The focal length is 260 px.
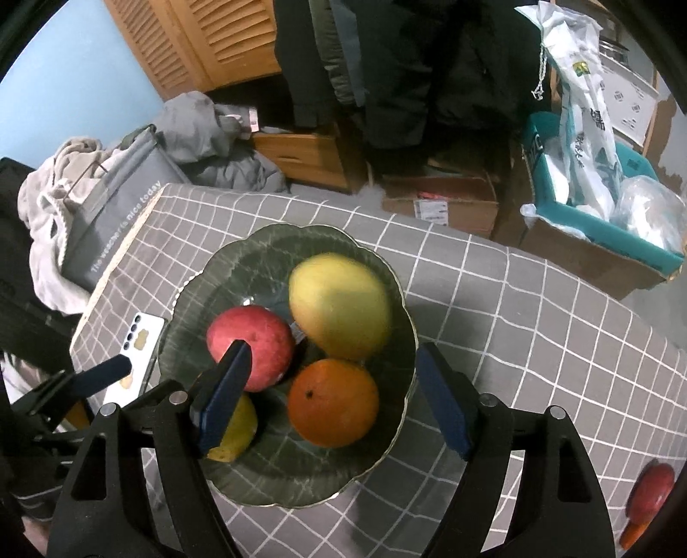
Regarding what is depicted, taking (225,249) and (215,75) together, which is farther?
(215,75)

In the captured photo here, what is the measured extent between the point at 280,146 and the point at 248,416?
2.512 feet

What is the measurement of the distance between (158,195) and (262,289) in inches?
13.70

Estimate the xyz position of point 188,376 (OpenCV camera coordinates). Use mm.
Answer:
(-155, 106, 240)

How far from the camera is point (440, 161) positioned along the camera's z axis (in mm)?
631

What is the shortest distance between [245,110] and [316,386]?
886 millimetres

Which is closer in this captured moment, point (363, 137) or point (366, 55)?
point (366, 55)

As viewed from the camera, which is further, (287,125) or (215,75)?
(287,125)

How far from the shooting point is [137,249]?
374 mm

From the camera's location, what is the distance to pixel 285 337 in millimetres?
194

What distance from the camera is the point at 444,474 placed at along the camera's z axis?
0.133 m

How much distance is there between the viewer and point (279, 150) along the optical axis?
2.487 ft

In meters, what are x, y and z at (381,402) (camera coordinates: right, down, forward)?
(0.037, 0.093, 0.179)

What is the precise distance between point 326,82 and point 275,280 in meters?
0.384

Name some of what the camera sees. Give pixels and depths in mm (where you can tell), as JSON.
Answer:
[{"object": "orange", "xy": [332, 401], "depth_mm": 151}, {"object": "yellow-green pear", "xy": [338, 304]}, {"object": "red apple", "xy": [255, 344]}, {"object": "tabletop", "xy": [536, 335], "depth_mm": 161}, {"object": "dark green scalloped bowl", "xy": [388, 274], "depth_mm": 189}]

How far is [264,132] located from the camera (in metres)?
0.758

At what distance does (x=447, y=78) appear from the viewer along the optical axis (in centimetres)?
33.2

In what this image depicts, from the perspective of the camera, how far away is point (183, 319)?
0.259m
